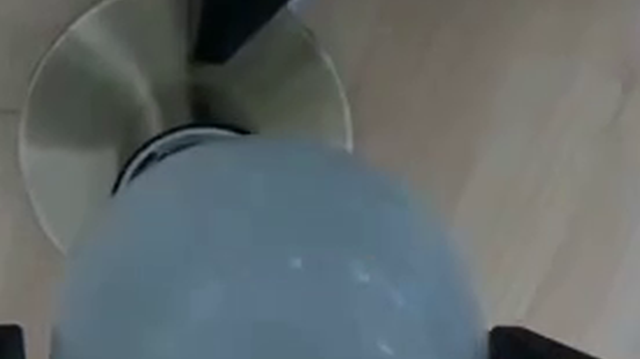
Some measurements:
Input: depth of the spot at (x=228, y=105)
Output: About 229 millimeters.
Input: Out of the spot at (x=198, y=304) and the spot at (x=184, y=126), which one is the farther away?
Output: The spot at (x=184, y=126).
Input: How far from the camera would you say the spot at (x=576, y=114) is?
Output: About 256 millimeters.
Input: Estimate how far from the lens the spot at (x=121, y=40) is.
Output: About 217 millimeters.
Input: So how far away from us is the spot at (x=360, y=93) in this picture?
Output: About 238 millimeters.
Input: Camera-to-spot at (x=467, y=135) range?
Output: About 250 millimeters.
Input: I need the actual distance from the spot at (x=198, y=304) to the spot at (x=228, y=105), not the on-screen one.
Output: About 138 millimeters.
